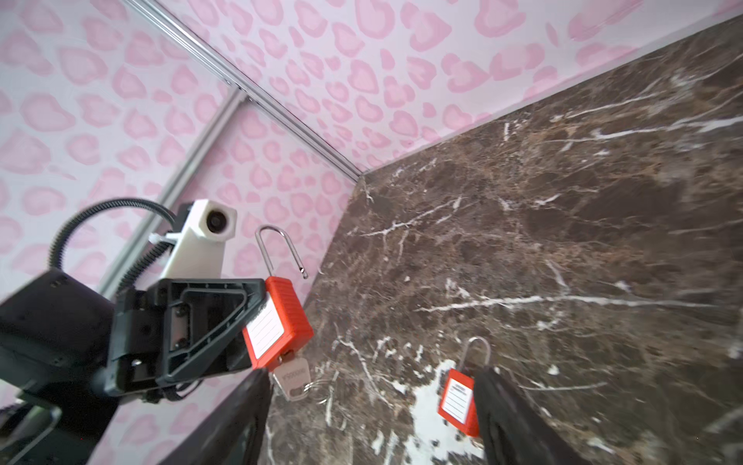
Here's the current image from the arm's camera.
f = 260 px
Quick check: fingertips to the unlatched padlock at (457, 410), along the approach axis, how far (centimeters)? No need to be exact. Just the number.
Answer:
9
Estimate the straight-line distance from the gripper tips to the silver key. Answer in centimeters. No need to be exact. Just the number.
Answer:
9
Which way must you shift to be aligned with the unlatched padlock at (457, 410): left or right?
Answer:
right
